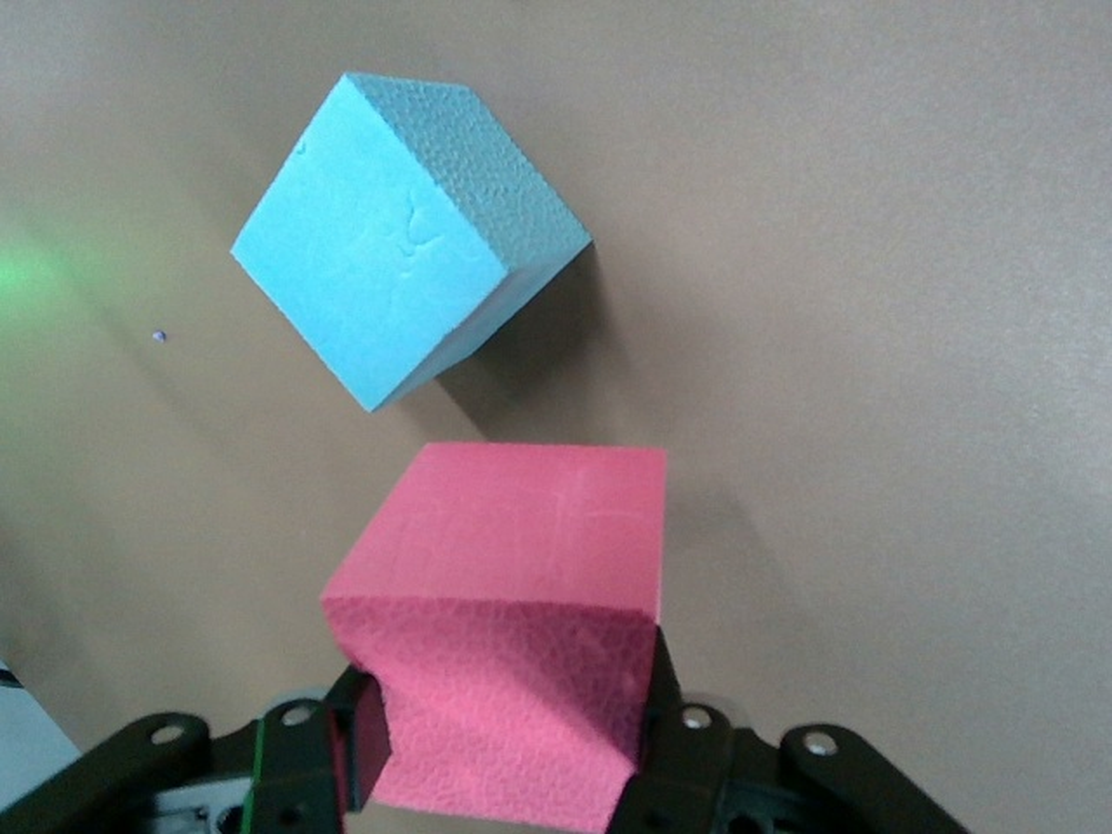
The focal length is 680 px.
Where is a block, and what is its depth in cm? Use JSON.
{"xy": [407, 226], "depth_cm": 15.4}
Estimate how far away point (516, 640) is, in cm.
12.0
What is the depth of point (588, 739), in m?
0.128
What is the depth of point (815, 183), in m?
0.176
